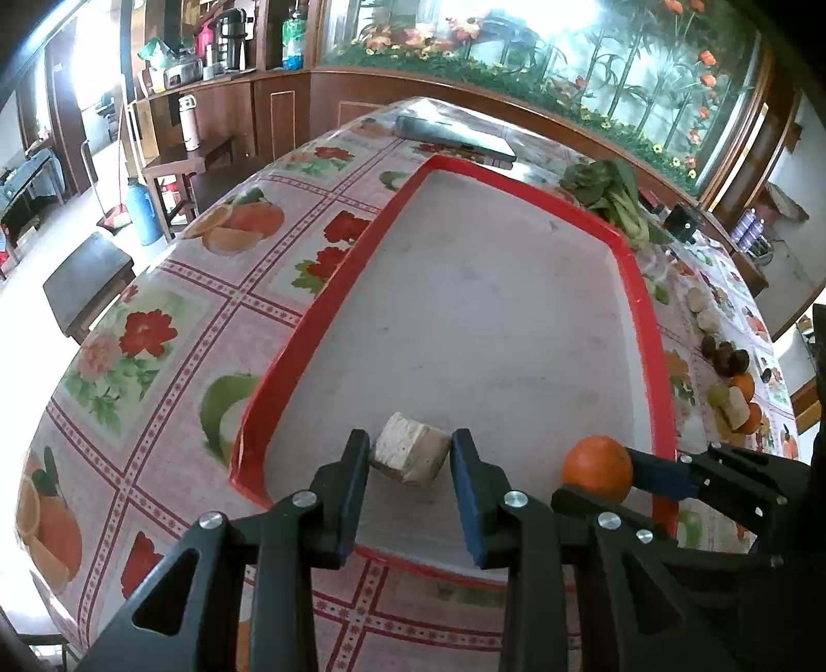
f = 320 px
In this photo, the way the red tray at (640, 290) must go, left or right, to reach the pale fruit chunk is left.
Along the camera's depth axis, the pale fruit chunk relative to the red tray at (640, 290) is closer.
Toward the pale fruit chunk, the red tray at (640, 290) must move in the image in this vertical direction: down.
